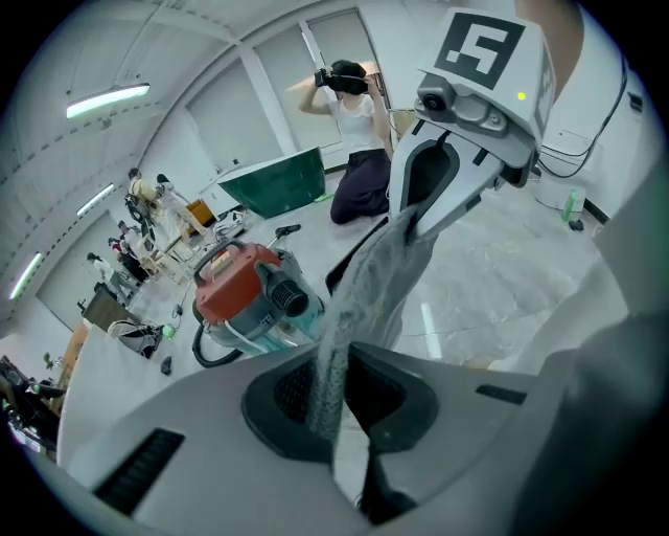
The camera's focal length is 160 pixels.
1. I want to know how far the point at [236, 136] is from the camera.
approx. 2.18 metres
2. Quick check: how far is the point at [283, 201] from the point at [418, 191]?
approx. 1.75 metres
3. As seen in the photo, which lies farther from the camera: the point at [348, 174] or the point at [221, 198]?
the point at [221, 198]
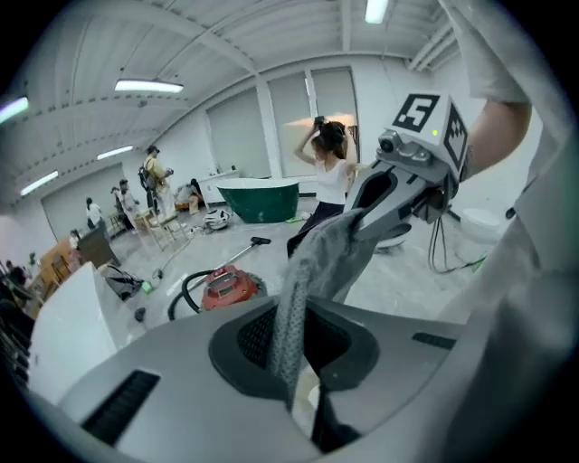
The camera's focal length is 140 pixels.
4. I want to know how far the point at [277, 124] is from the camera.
approx. 2.47 metres
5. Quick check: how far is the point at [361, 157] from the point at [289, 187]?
approx. 1.87 metres
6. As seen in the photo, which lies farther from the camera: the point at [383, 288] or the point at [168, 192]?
the point at [168, 192]
